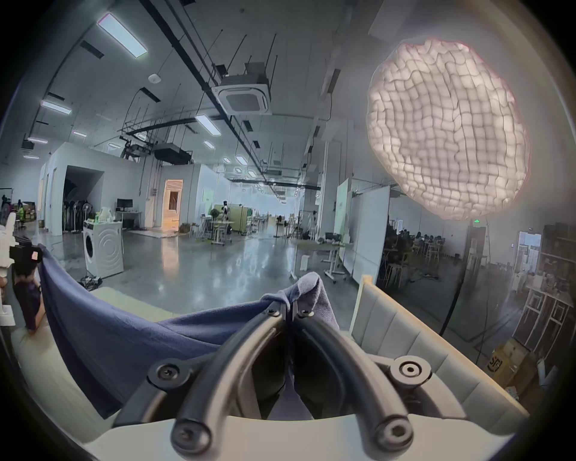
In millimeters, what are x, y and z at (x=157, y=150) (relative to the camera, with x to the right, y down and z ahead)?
(-5050, -3108, 4916)

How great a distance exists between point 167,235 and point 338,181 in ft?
21.305

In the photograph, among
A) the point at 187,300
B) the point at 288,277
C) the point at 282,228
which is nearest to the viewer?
the point at 187,300

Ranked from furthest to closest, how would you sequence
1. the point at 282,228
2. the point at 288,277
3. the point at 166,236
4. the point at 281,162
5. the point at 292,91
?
1. the point at 281,162
2. the point at 282,228
3. the point at 166,236
4. the point at 292,91
5. the point at 288,277

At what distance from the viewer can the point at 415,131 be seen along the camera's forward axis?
1.752ft

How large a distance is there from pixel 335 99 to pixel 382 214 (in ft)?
14.083

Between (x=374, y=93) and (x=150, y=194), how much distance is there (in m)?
8.245

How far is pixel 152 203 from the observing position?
19.366 feet

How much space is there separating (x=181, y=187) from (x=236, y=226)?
3.004 m

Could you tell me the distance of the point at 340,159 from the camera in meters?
5.750

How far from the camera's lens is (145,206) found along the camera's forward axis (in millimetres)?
5528

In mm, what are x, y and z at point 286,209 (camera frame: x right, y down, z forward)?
(-47, -930, 7293)

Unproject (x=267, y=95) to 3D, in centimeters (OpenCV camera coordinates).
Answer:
(-36.1, -244.1, 244.4)

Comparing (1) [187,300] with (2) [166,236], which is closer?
(1) [187,300]

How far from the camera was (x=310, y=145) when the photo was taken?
21.262ft

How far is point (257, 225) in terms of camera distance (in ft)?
22.867

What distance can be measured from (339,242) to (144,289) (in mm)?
3560

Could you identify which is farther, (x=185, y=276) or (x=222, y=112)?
(x=222, y=112)

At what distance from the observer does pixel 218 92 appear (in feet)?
7.494

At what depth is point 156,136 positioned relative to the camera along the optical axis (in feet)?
16.526

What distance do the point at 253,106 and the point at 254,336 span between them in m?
3.796

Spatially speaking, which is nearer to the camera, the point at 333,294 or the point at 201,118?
the point at 333,294

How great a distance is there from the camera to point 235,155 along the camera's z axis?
708.3 centimetres
